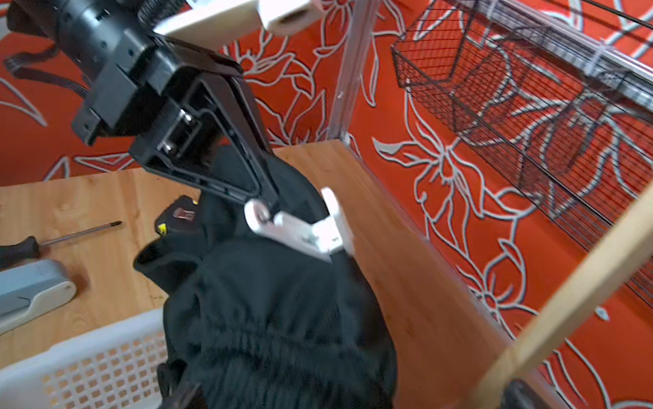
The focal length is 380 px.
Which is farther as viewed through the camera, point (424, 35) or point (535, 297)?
point (424, 35)

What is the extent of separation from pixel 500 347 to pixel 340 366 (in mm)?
500

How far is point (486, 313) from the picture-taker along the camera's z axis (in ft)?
2.067

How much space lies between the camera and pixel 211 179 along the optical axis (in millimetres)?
229

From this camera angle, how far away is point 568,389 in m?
0.546

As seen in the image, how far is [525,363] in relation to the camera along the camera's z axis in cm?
30.0

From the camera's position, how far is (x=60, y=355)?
0.362m

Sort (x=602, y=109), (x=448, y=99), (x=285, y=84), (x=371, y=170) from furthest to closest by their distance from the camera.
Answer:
(x=371, y=170) → (x=285, y=84) → (x=448, y=99) → (x=602, y=109)

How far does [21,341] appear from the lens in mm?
469

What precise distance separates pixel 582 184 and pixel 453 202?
0.753 feet

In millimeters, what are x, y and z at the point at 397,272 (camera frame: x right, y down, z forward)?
(124, 108, 645)

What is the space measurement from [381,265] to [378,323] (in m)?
0.474

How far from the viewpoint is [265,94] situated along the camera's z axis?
798mm

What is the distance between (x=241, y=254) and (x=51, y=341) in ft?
1.313

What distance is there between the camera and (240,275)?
20.5 cm

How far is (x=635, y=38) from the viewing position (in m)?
0.387

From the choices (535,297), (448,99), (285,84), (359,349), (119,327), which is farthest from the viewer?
(285,84)

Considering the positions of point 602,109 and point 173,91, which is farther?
point 602,109

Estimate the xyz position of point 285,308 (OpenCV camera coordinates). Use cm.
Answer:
(-2.0, 4.8, 19.2)

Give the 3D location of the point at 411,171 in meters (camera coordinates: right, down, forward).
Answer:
(0.177, -0.064, 0.761)

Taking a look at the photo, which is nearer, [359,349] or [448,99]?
[359,349]

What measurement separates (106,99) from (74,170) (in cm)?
61.2

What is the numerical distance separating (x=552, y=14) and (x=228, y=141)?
460mm
